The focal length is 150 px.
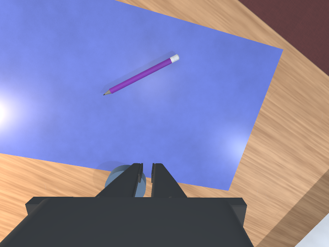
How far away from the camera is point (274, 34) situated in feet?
0.765

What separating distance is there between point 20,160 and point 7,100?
0.102 metres

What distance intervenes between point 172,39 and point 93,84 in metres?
0.137

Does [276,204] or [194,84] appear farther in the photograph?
[276,204]

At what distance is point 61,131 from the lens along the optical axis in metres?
0.252

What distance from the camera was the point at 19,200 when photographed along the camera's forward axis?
0.923ft

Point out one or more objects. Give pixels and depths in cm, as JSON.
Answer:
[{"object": "pen", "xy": [142, 74], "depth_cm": 22.9}]

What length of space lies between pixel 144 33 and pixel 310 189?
432mm

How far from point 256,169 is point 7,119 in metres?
0.436

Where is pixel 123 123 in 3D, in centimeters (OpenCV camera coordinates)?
(-6.8, 0.0, 25.5)

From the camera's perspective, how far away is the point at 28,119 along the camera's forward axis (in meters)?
0.244

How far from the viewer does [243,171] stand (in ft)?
0.963

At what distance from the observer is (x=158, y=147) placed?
27.0 centimetres

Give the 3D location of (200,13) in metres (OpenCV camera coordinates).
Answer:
(0.052, -0.156, 0.220)

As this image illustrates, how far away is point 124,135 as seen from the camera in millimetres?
261

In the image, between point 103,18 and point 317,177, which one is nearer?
point 103,18

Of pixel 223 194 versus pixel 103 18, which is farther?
pixel 223 194

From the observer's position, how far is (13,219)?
0.291 metres
